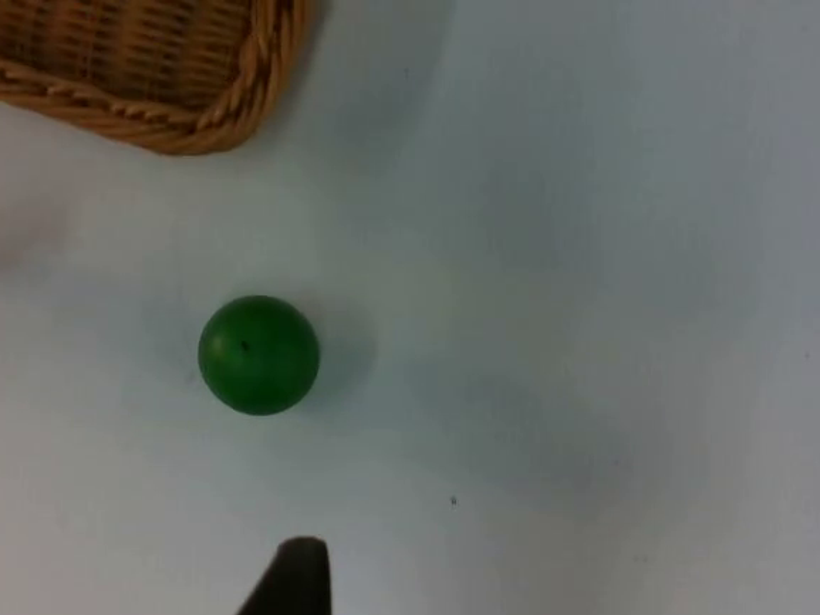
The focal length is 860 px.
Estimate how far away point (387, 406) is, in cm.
34.2
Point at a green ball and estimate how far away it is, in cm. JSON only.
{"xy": [259, 354], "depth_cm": 30.7}
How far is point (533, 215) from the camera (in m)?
0.354
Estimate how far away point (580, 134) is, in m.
0.359
